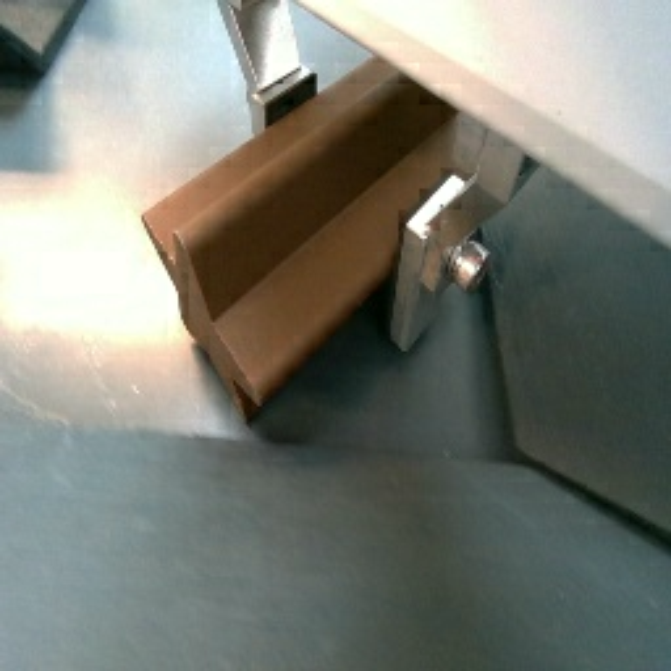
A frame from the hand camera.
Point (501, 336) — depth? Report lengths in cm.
About 13.2 centimetres
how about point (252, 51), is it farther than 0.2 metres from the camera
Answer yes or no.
No
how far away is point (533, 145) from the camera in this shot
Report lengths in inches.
About 2.6 inches
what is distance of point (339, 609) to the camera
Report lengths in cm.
About 6.7 centimetres
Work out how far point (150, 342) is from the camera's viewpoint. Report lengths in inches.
About 5.5 inches
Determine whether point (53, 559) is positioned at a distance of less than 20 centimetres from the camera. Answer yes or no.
Yes
